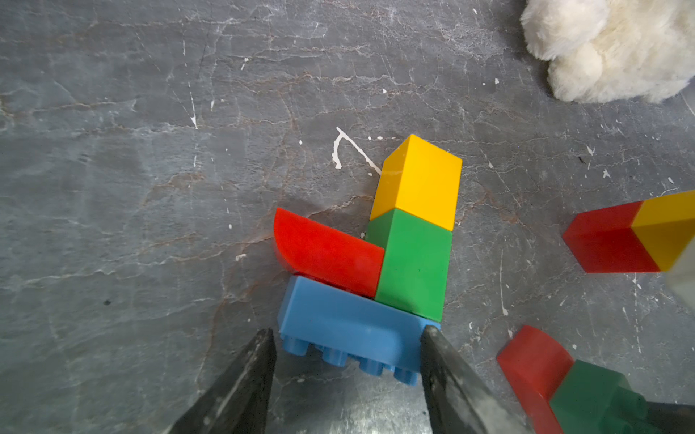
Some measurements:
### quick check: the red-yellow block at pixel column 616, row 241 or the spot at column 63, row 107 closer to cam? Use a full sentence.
Comparing the red-yellow block at pixel column 616, row 241 with the spot at column 63, row 107, the nearer to the camera is the spot at column 63, row 107.

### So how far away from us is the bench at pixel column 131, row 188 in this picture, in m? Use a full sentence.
The camera sees the bench at pixel column 131, row 188 at a depth of 0.108 m.

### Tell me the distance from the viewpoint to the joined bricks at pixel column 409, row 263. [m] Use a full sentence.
The depth of the joined bricks at pixel column 409, row 263 is 0.106 m.

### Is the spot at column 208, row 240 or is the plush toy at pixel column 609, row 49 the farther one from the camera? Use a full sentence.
Between the spot at column 208, row 240 and the plush toy at pixel column 609, row 49, the more distant from the lens is the plush toy at pixel column 609, row 49.

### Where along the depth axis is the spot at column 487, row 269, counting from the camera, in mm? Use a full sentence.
Relative to the camera, the spot at column 487, row 269 sits at a depth of 156 mm.

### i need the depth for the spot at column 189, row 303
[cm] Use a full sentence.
The estimated depth of the spot at column 189, row 303 from the camera is 10.4 cm.

